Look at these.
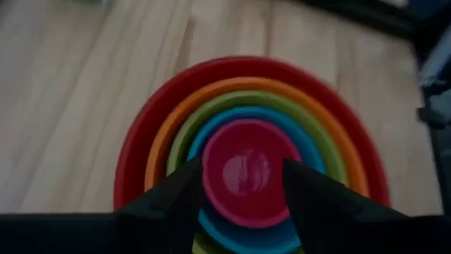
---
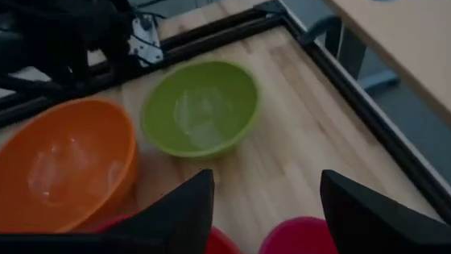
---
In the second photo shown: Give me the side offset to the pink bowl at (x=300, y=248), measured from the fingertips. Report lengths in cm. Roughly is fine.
Right 6 cm
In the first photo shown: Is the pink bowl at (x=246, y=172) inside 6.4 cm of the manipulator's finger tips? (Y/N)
N
